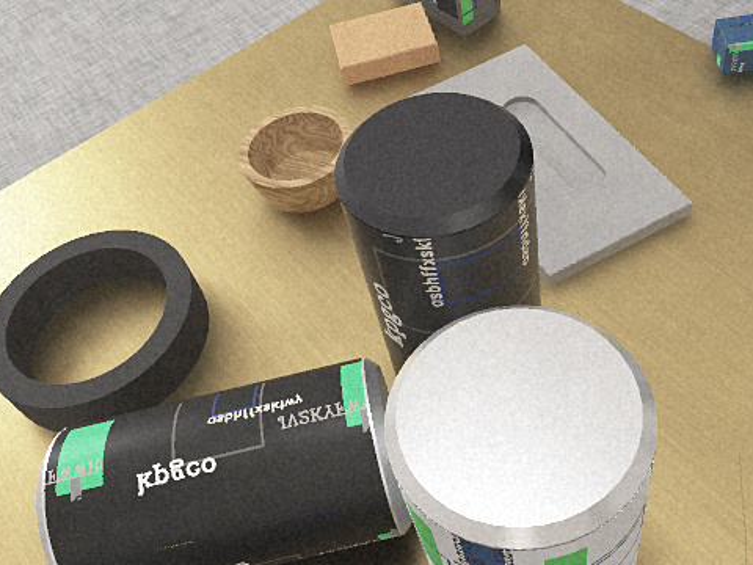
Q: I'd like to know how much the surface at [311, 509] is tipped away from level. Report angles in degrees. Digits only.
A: 56
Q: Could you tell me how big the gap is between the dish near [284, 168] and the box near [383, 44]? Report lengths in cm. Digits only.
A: 4.6
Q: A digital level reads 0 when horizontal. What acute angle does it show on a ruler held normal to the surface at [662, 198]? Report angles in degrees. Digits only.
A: 90
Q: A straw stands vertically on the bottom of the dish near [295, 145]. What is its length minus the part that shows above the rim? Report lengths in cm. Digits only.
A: 2.3
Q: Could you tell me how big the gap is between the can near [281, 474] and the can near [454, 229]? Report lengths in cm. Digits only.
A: 0.9
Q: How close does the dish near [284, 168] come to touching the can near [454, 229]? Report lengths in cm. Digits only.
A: 8.0
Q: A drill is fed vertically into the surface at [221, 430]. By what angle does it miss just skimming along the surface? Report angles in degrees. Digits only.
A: 87
